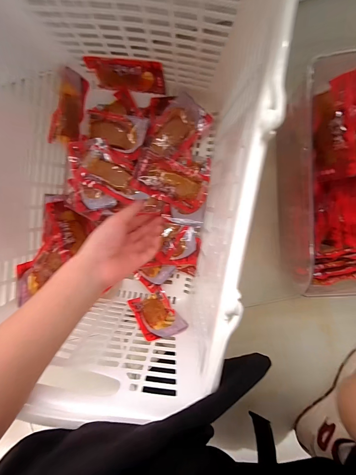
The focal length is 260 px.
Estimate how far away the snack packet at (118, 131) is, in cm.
41.1
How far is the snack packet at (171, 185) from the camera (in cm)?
41.6
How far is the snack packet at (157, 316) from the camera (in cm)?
41.8
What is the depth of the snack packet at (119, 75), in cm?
38.9
